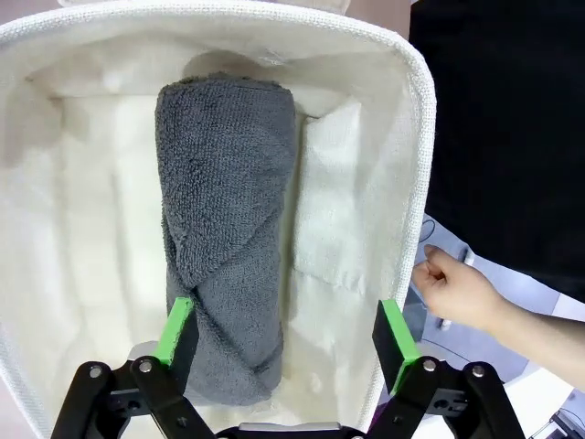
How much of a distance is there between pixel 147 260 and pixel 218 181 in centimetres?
11.9

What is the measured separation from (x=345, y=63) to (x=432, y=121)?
5.4cm

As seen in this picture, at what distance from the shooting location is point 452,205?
14.93 inches

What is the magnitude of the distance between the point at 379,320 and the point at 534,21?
28.5 centimetres

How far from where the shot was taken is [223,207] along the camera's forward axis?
0.164 m

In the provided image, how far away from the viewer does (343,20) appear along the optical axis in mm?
113

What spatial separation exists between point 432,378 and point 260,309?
125 millimetres

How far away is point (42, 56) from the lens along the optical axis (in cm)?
10.9

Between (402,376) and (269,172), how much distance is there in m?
0.119

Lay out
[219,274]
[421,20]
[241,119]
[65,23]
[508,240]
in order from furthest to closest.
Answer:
[508,240], [421,20], [219,274], [241,119], [65,23]

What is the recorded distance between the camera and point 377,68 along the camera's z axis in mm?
146

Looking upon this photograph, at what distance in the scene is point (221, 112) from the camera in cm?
14.9

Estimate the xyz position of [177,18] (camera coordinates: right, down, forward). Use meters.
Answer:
(-0.043, -0.078, 0.101)

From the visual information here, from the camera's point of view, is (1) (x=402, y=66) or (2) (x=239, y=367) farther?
(2) (x=239, y=367)

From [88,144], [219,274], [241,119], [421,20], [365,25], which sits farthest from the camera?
[421,20]

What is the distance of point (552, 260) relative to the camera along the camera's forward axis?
0.263m

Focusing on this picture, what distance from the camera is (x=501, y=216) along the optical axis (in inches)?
12.20

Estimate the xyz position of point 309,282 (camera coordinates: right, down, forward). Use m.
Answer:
(0.013, 0.044, 0.258)

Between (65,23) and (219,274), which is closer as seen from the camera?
(65,23)

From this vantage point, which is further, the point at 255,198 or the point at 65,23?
the point at 255,198

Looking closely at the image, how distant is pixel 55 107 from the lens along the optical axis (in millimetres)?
174

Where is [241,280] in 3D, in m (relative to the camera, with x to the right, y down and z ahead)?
(-0.029, 0.031, 0.184)

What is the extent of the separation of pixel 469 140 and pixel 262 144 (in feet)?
0.821
